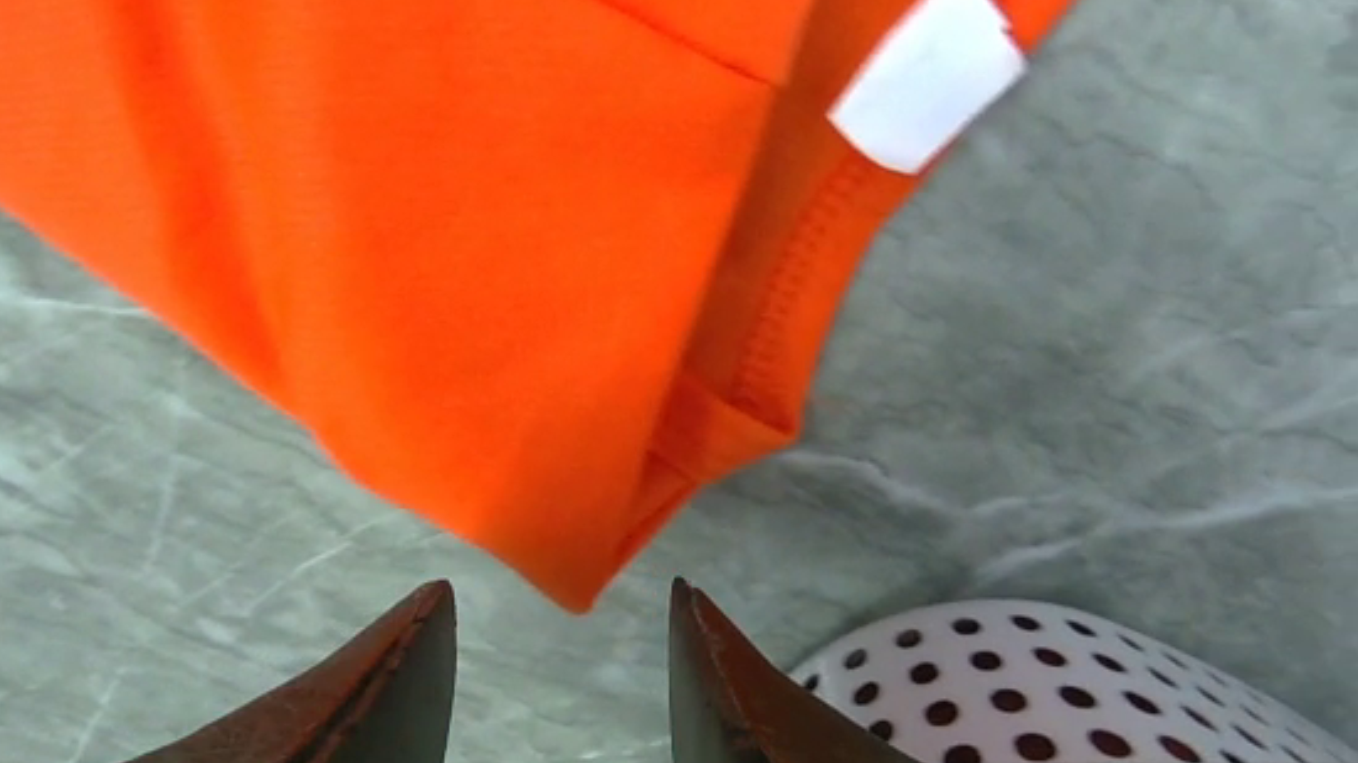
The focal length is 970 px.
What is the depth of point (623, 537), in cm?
15.9
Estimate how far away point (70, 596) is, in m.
0.220
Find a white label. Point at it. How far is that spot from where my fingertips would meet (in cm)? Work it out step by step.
Where the fingertips would meet: at (557, 604), depth ≈ 14.9 cm
White label: at (949, 58), depth ≈ 14.1 cm
Ahead = object depth - fingertip depth = 14.1 - 14.9 = -0.8 cm
Right of the fingertips ≈ 5.8 cm
Down from the fingertips ≈ -8.1 cm
Total distance = √(ahead² + right² + down²) = √((-0.8)² + 5.8² + (-8.1)²) = 10.0 cm
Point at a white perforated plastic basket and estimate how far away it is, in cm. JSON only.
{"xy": [993, 692], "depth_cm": 17.2}
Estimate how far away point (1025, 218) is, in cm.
16.3
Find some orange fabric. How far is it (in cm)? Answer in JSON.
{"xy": [482, 174], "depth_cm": 13.3}
